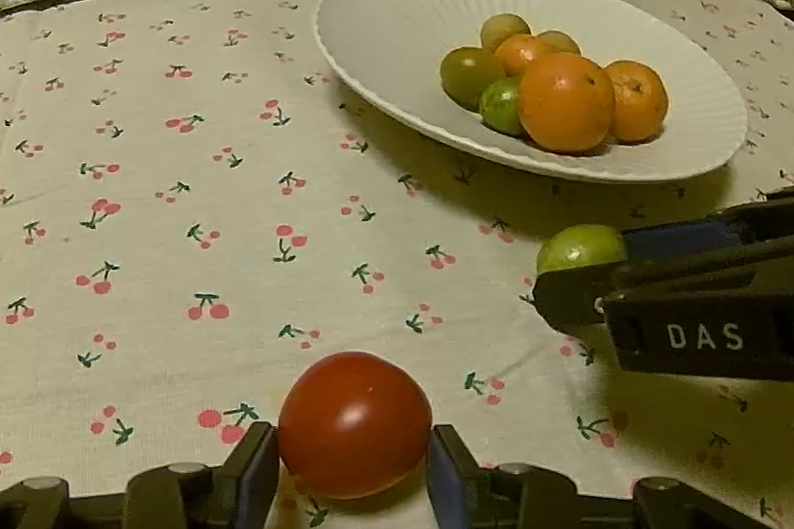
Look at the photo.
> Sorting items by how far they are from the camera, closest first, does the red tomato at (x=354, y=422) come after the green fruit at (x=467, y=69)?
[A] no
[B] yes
A
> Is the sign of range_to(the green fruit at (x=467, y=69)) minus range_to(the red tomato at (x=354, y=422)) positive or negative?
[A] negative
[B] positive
B
